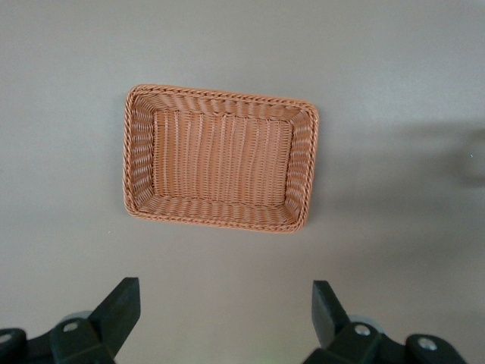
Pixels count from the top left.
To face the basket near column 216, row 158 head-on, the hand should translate 4.8 cm left and 7.7 cm up.
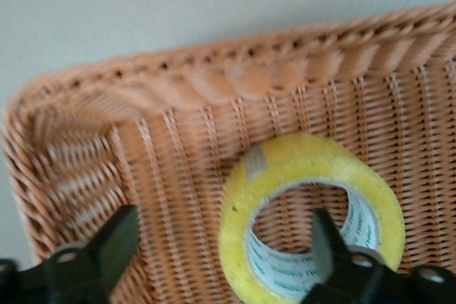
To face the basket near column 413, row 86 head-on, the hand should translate 13.0 cm right and 6.8 cm up.
